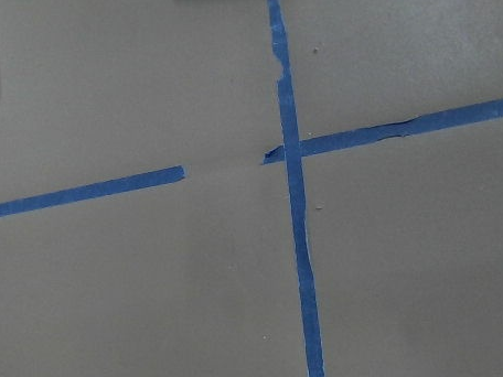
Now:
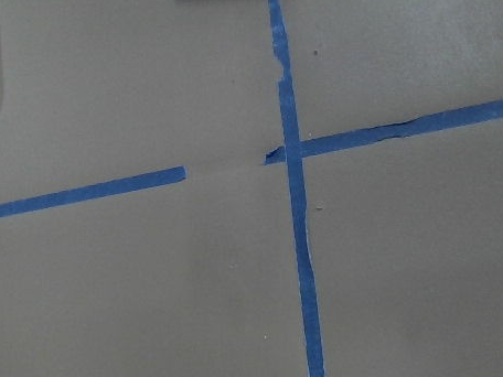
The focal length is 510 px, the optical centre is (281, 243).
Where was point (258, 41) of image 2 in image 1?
[257, 39]
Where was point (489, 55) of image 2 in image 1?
[490, 54]
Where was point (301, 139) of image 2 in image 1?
[301, 138]
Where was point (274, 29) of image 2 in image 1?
[273, 27]
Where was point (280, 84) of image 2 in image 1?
[280, 83]
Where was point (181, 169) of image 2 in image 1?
[179, 168]
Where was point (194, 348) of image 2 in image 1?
[193, 349]
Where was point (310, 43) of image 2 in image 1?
[309, 42]
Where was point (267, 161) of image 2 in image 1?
[266, 160]
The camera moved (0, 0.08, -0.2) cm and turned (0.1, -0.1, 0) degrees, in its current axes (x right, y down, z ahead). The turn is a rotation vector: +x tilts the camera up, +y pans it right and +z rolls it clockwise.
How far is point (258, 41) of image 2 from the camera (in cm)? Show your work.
Match in image 1: (257, 39)
Lens distortion: small
Corrected for the turn = (257, 39) rotated by (-0.1, 0.1, 0) degrees = (258, 40)
Shift in y = 40 - 41 = -1 px, too small to triangulate
Depth by eye ≈ 32.1 cm
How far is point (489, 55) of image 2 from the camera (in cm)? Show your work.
Match in image 1: (490, 54)
Lens distortion: small
Corrected for the turn = (490, 54) rotated by (-0.1, 0.1, 0) degrees = (491, 55)
Shift in x = 491 - 489 = 2 px, too small to triangulate
Depth by eye ≈ 28.0 cm
